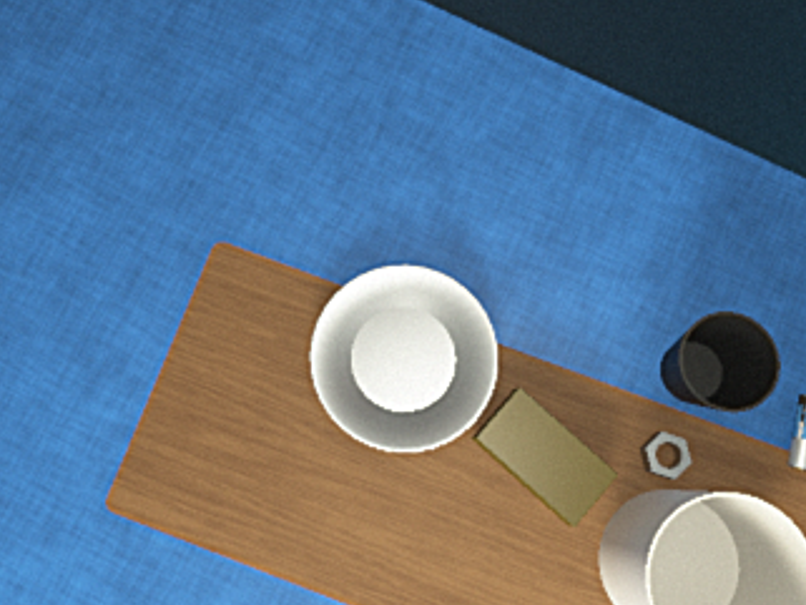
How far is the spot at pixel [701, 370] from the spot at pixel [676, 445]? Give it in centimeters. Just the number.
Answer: 8
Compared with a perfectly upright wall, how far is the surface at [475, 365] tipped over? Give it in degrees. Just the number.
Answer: 67
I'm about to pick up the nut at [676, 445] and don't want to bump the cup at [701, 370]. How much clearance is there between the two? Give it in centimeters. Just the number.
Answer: 3
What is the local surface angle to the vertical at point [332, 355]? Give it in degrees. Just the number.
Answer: 67
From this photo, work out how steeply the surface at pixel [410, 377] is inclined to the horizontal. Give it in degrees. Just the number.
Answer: 0
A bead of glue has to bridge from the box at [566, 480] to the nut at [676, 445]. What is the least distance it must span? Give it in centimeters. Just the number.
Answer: 3
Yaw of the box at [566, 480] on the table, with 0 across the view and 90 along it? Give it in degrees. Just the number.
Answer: 42
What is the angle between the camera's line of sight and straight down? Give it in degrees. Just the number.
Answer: 11
